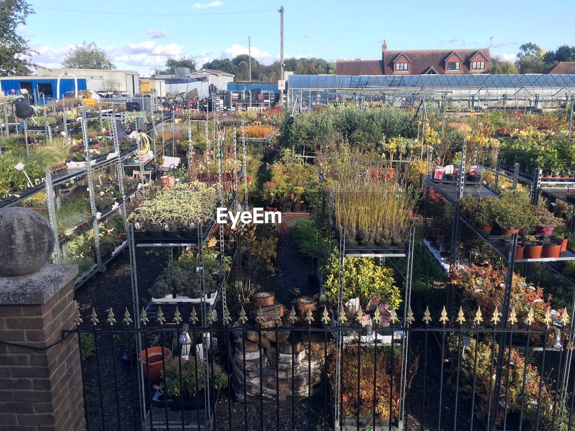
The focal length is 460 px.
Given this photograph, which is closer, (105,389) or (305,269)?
(105,389)

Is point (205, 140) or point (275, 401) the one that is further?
point (205, 140)

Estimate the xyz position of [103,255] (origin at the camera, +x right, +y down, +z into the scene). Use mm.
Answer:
(-3508, 773, 8867)

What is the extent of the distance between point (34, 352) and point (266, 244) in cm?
514

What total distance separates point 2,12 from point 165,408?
154 ft

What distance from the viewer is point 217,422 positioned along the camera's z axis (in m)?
4.70

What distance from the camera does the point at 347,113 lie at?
54.3 ft

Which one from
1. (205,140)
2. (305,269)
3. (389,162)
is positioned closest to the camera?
(305,269)

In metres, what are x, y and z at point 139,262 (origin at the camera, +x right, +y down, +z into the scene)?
(-2.91, 0.92, 9.13)

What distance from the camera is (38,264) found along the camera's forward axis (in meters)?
2.86

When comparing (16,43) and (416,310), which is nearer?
(416,310)

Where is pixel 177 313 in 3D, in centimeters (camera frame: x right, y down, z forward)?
(-80, 71, 337)

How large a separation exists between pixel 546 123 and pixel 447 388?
18.2 meters

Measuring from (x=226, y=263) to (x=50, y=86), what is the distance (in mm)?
33193

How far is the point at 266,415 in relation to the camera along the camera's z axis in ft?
15.9

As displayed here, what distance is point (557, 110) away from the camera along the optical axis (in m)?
25.5

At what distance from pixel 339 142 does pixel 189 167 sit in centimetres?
637

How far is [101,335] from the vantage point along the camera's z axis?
21.0ft

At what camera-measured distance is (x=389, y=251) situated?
15.5ft

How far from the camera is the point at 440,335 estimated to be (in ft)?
20.3

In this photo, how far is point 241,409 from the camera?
494cm

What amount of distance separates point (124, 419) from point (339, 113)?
45.8 ft

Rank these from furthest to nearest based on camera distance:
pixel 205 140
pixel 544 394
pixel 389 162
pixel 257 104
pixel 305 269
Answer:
1. pixel 257 104
2. pixel 205 140
3. pixel 389 162
4. pixel 305 269
5. pixel 544 394
